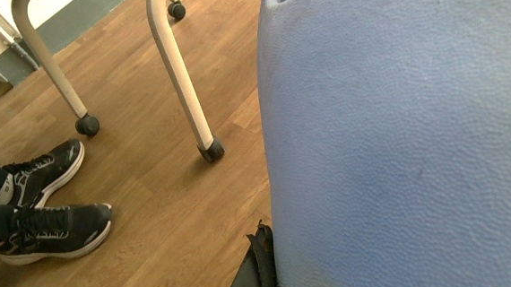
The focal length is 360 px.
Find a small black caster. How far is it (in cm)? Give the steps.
Pixel: (213, 153)
Opposite edges: (204, 157), (221, 143)
Size in the image = √((221 − 204)² + (157 − 143)²) = 22 px
Real size ≈ 4.4 cm
Distance from the camera = focal length × real size ÷ size in the image = 360 × 4.4 ÷ 22 = 72.0 cm
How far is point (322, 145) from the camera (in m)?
0.067
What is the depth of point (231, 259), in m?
0.629
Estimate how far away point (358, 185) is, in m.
0.064
